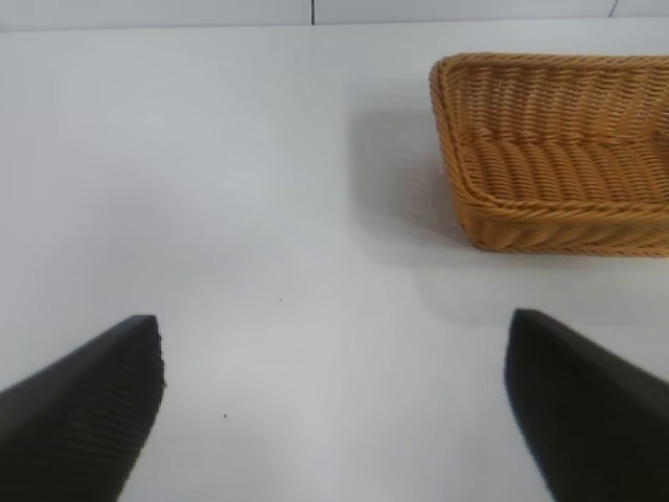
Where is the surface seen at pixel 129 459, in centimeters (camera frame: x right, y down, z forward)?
(-4.1, 4.4, 10.7)

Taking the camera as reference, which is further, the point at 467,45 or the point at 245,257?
the point at 467,45

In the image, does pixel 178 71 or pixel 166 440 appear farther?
pixel 178 71

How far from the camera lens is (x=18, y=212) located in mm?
471

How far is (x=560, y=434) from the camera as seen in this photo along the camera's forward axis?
101 mm

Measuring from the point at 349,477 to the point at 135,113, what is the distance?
1.358 feet

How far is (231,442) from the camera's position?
0.356 metres

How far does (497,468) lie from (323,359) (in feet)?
0.446

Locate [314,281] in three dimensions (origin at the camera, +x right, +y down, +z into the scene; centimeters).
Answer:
(-2.1, 3.7, 43.8)

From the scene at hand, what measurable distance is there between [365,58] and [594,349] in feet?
1.923

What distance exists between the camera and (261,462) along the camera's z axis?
1.144 ft

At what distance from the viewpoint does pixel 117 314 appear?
0.412 m

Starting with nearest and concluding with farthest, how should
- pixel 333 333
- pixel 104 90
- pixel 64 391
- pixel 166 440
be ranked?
pixel 64 391 → pixel 166 440 → pixel 333 333 → pixel 104 90

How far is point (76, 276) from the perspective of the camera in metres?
0.432

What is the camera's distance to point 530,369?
11.1 cm

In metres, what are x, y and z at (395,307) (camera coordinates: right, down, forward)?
(0.044, 0.057, 0.426)

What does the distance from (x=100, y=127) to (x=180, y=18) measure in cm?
19.6

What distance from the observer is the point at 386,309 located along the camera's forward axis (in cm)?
42.5

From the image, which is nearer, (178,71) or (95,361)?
(95,361)

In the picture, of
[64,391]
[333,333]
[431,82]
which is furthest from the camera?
[431,82]

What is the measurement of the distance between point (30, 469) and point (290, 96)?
546mm

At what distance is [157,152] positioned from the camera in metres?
0.525

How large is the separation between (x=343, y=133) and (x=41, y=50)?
36.5cm
